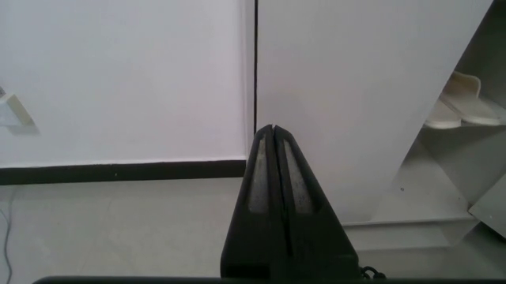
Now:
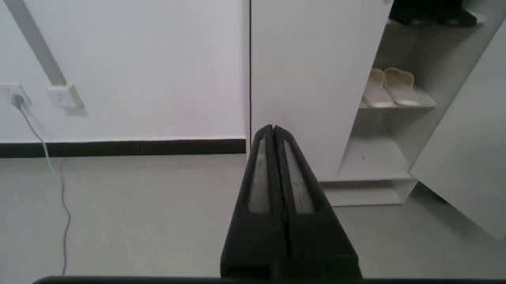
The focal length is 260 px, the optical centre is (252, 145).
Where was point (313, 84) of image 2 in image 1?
[355, 98]
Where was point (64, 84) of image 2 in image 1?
[1, 95]
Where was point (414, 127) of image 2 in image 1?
[476, 150]
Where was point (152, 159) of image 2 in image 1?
[129, 187]
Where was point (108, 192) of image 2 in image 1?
[68, 233]
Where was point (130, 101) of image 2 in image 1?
[93, 116]
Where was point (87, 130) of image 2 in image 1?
[42, 152]
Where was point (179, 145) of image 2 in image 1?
[161, 169]
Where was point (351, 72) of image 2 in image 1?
[417, 80]
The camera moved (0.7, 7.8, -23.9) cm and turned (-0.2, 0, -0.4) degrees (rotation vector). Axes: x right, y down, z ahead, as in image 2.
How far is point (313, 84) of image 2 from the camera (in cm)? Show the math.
In image 1: (355, 98)
Lens distortion: small
Without the rotation = (355, 98) rotated by (0.2, 0, 0.4) degrees = (355, 98)
Parallax in x = 355 - 313 = 42 px
Pixels from centre = 355 - 252 = 103 px
Depth = (focal length · move right - pixels from centre · move ahead) / parallax = (260 · 0.7 - 103 · (-23.9)) / 42 = (182 - (-2461.7)) / 42 = 2643.7 / 42 = 62.9 cm
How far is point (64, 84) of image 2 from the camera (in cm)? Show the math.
In image 1: (1, 95)
Lens distortion: small
Without the rotation = (1, 95) rotated by (0.2, 0, 0.4) degrees = (1, 92)
Parallax in x = 1 - 64 = -63 px
Pixels from centre = 1 - 252 = -251 px
Depth = (focal length · move right - pixels from centre · move ahead) / parallax = (260 · 0.7 - (-251) · (-23.9)) / (-63) = (182 - 5998.9) / (-63) = -5816.9 / (-63) = 92.3 cm
